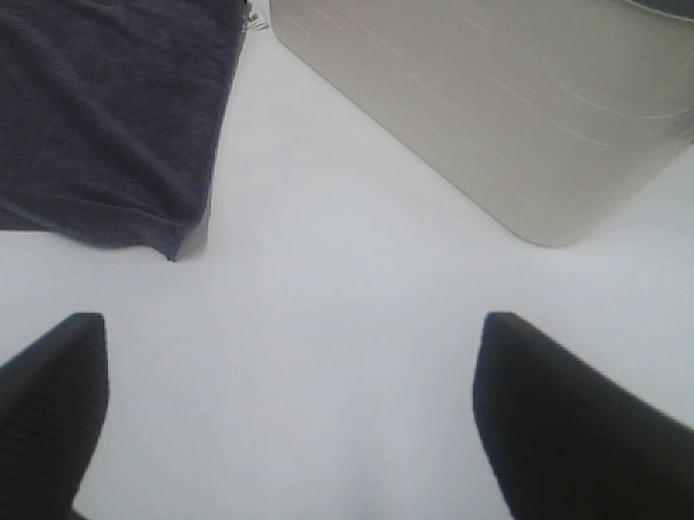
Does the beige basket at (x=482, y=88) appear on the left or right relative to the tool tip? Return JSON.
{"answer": "right"}
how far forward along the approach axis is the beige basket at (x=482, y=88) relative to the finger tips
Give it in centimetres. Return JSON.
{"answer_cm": 26.1}
